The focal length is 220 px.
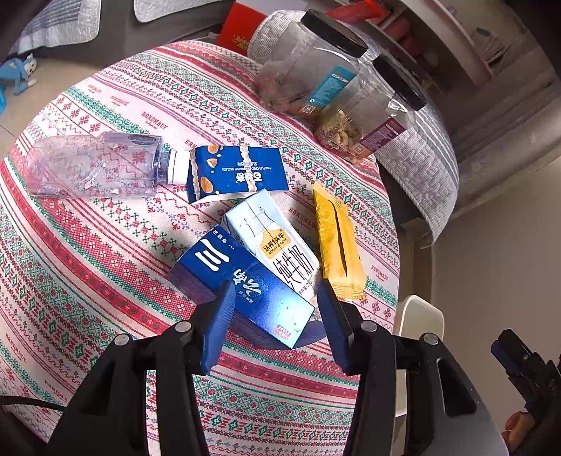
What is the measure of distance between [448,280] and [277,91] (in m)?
0.827

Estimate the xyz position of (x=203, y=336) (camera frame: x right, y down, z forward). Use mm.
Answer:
(-28, 40, 73)

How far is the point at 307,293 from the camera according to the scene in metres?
0.188

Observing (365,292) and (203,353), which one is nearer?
(203,353)

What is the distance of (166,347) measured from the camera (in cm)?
6.3

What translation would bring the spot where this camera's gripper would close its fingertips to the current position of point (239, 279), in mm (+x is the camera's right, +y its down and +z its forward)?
(-25, -2, 14)

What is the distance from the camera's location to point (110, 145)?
167 millimetres

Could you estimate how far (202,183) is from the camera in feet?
0.627

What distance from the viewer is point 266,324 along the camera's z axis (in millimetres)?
141

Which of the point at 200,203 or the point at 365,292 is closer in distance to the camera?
the point at 200,203

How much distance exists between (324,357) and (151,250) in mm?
212

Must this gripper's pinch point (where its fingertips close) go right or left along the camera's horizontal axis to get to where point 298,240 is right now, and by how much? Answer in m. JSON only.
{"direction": "right", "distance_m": 0.020}

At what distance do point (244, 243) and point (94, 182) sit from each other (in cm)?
16.7

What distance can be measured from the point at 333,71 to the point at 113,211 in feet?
0.952

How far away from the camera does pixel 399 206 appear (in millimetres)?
460

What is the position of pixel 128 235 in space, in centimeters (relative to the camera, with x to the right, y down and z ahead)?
(-13.3, 0.3, 16.2)

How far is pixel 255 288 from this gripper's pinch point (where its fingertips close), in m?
0.022

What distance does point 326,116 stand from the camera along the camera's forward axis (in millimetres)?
279

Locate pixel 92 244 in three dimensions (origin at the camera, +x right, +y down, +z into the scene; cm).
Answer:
(-16.6, 1.1, 14.2)

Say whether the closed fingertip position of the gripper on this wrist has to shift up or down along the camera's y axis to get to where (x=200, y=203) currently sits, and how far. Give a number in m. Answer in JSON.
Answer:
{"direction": "up", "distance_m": 0.063}

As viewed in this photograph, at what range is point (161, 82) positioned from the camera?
0.695 ft

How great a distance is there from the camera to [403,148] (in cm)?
33.2

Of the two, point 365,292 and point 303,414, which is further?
point 365,292

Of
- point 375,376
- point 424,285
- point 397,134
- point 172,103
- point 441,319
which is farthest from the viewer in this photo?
point 424,285

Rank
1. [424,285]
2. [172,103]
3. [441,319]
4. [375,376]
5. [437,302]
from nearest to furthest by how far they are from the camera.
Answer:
1. [375,376]
2. [172,103]
3. [441,319]
4. [437,302]
5. [424,285]

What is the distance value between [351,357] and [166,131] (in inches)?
10.22

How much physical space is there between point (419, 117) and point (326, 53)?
25.3cm
